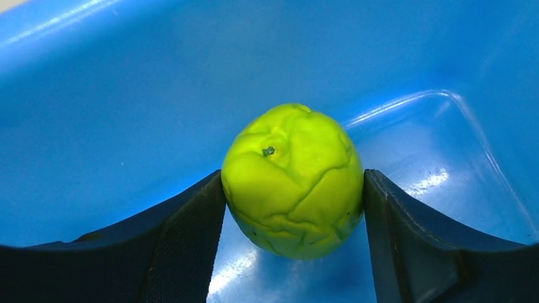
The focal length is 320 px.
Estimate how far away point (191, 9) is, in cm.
8.6
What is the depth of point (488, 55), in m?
0.15
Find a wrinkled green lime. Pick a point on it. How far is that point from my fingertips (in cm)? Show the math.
Where the fingertips would meet: pixel (295, 177), depth ≈ 14.9 cm
Wrinkled green lime: pixel (294, 203), depth ≈ 11.5 cm
Ahead = object depth − fingertip depth = 11.5 − 14.9 = -3.4 cm
Right of the fingertips ≈ 0.1 cm
Down from the fingertips ≈ 0.5 cm
Distance = √(ahead² + right² + down²) = √((-3.4)² + 0.1² + 0.5²) = 3.4 cm
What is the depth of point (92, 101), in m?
0.10
